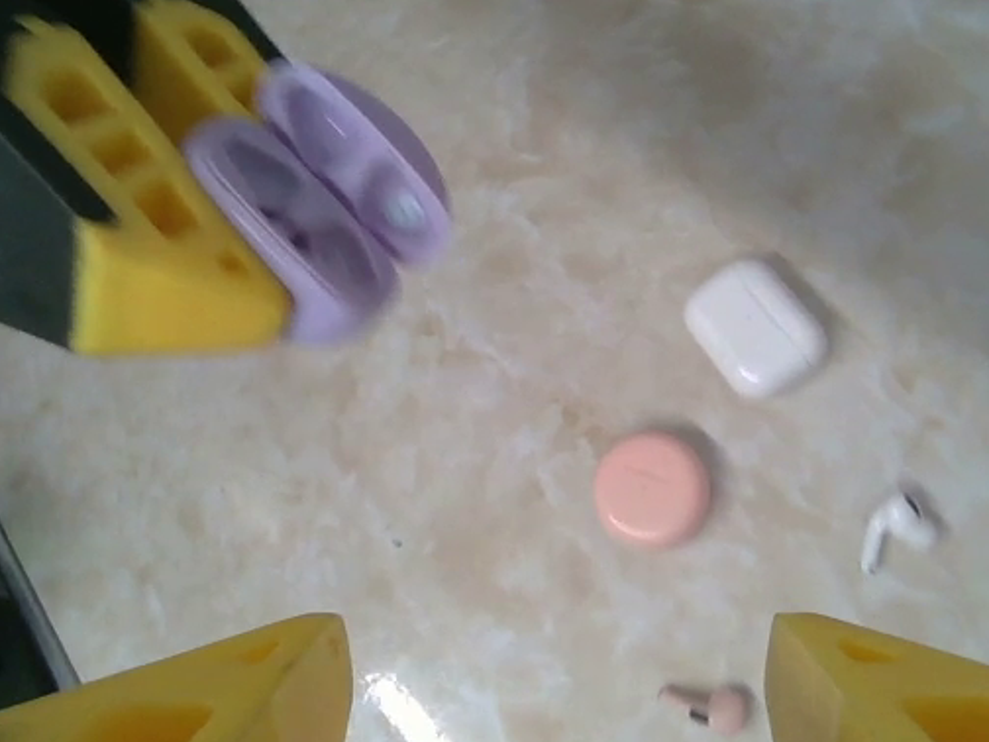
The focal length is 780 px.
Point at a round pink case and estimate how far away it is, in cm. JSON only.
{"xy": [652, 487], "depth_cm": 31.3}
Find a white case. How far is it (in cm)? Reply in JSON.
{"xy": [756, 326], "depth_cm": 32.0}
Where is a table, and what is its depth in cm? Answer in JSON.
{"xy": [946, 97], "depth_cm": 34.7}
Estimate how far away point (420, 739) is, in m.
0.330
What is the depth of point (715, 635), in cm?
30.4
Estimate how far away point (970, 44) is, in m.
0.352
